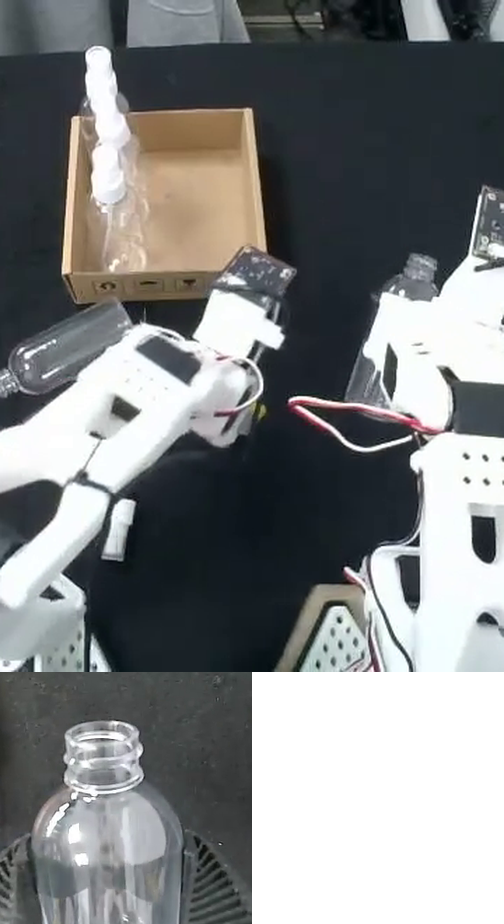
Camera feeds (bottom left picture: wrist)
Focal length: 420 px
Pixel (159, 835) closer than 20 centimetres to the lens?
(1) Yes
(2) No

(1) Yes

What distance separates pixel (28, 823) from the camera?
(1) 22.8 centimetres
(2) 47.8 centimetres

(1) 22.8 centimetres

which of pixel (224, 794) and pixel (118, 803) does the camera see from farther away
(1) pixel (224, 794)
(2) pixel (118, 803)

(1) pixel (224, 794)

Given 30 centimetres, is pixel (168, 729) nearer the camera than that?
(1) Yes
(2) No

(1) Yes

